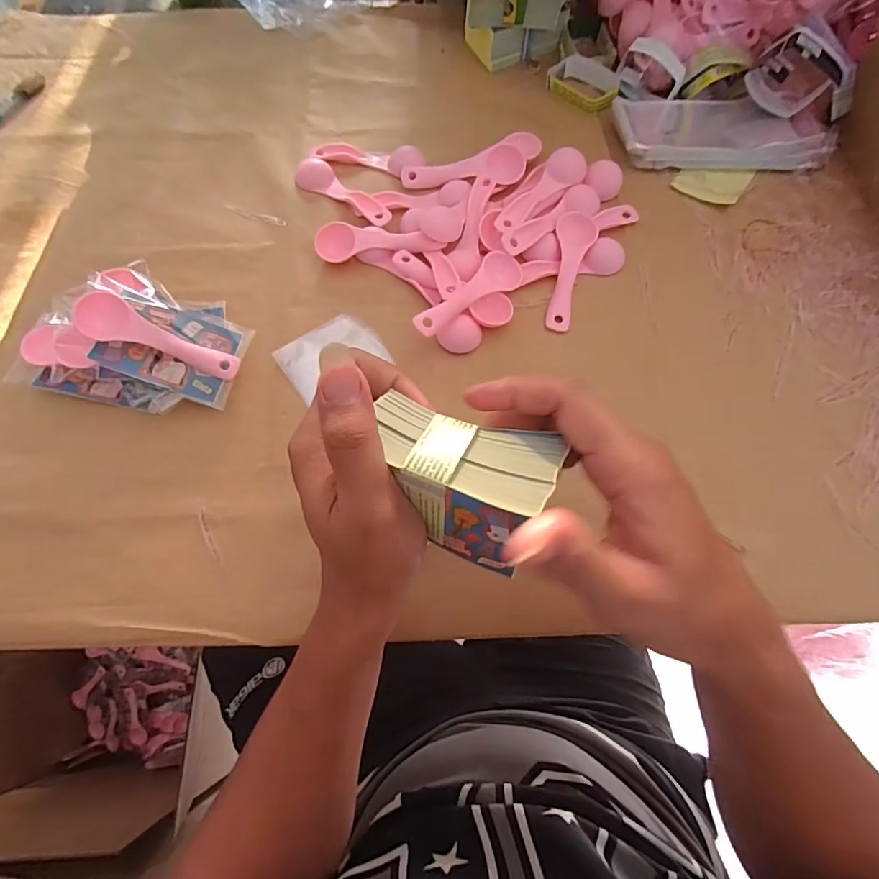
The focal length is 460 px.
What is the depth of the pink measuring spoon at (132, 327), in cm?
34.6
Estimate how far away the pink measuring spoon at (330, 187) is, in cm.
42.5
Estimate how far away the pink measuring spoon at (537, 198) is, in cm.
40.8
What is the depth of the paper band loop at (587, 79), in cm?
47.4
